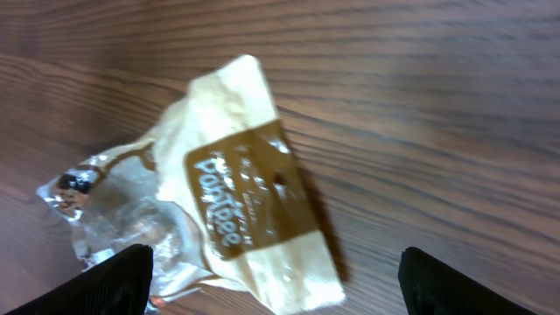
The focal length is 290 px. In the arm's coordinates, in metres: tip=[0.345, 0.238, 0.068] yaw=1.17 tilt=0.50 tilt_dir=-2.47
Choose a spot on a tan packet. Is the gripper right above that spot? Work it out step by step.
Tan packet: pixel (219, 157)
Spot straight below the gripper: (335, 194)
Offset right in the image ≈ -0.067 m
Offset up in the image ≈ 0.018 m
Image right, in the arm's axes = (cos(yaw), sin(yaw)) = (cos(1.17), sin(1.17)) = (0.390, 0.921)
Image up, in the arm's axes = (-sin(yaw), cos(yaw)) = (-0.921, 0.390)
Move = offset right * image right + offset up * image up = -0.067 * (0.390, 0.921) + 0.018 * (-0.921, 0.390) = (-0.043, -0.055) m
New position = tip + move = (0.345, 0.238) + (-0.043, -0.055) = (0.302, 0.183) m
Distance to move = sqrt((-0.043)^2 + (-0.055)^2) = 0.070 m
Lined up (within 0.02 m)? 0.070 >= 0.02, so no
